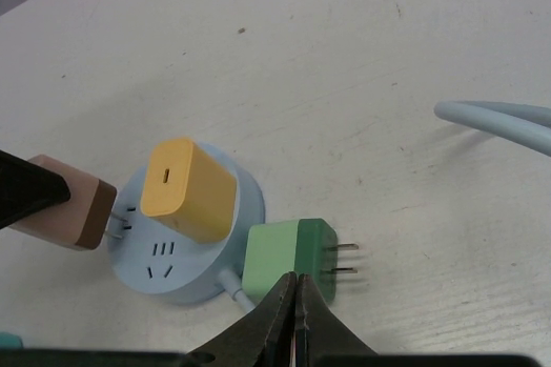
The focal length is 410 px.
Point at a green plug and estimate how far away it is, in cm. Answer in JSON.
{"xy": [303, 246], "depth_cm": 21.0}
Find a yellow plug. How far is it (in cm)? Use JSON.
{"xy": [188, 196], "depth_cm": 19.5}
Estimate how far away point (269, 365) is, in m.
0.076
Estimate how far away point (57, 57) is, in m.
0.425
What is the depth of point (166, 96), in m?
0.335
